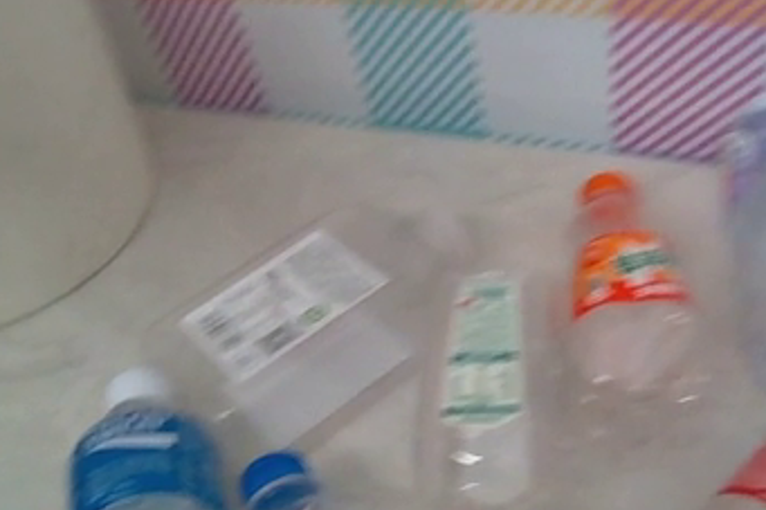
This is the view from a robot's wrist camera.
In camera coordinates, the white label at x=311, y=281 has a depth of 42.9 centimetres.
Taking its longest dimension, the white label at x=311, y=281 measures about 8.6 centimetres.
